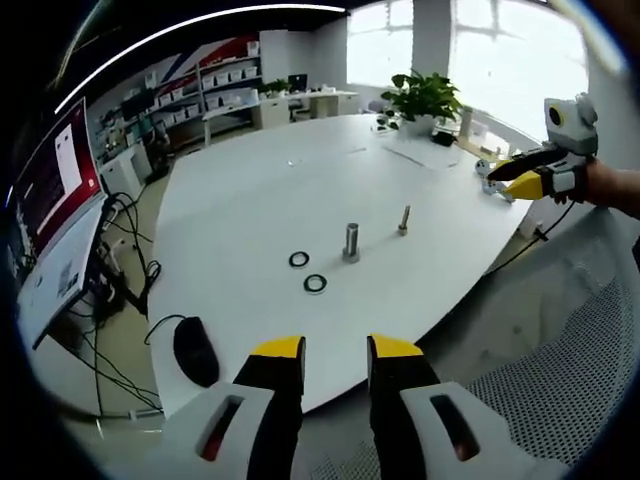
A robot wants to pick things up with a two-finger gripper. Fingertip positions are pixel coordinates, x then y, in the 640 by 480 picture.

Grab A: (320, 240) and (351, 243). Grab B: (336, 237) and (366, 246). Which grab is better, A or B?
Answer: B

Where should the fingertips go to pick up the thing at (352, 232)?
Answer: [[341, 239], [362, 242]]

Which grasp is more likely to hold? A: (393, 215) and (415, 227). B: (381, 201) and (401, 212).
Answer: A

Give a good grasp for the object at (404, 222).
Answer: [[392, 220], [417, 219]]

